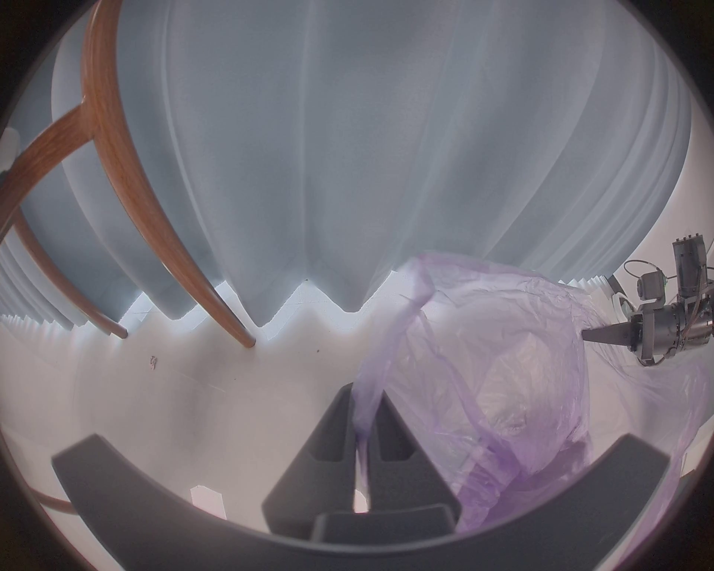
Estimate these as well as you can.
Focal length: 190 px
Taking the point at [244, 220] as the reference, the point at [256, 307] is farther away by 0.10 meters.
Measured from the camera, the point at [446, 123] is 0.19 meters away.
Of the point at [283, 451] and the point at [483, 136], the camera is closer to the point at [483, 136].
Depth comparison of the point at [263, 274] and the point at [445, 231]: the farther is the point at [445, 231].
